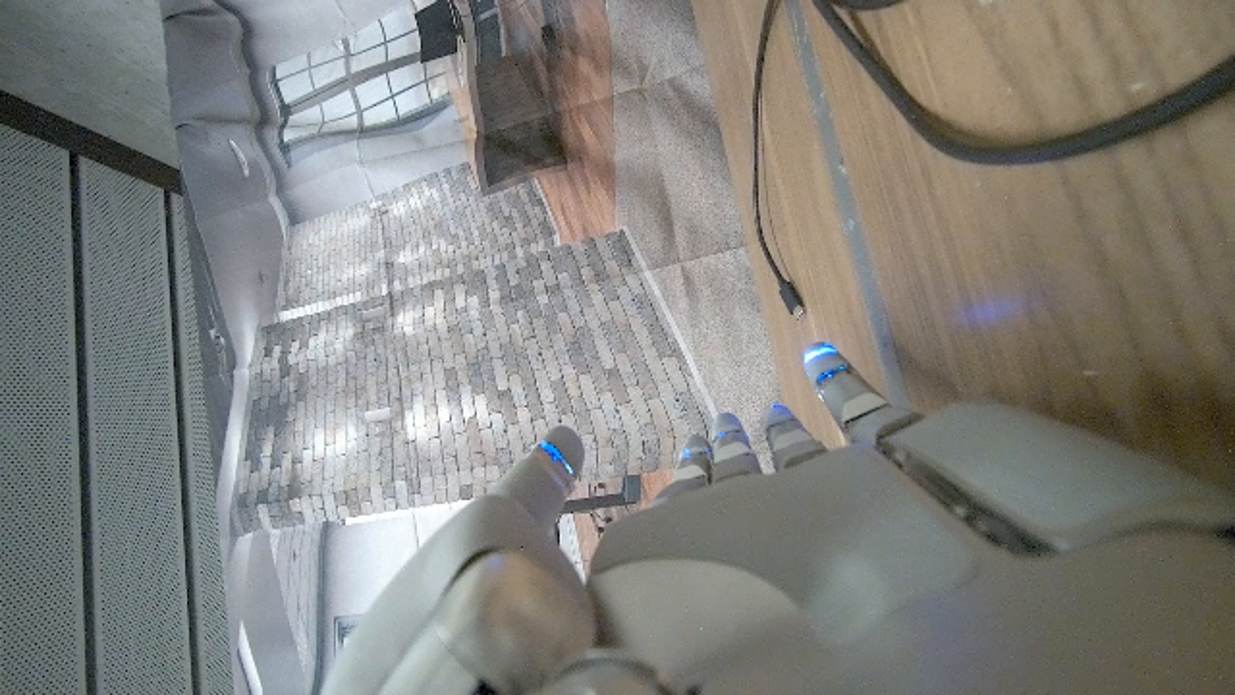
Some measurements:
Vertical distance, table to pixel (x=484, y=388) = 355 millimetres
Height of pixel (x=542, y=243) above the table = 239 millimetres
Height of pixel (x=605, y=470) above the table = 213 millimetres
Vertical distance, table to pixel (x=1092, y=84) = 0 millimetres
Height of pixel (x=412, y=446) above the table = 475 millimetres
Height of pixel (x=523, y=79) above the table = 226 millimetres
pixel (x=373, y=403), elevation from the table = 524 millimetres
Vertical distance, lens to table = 84 millimetres
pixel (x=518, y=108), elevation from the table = 239 millimetres
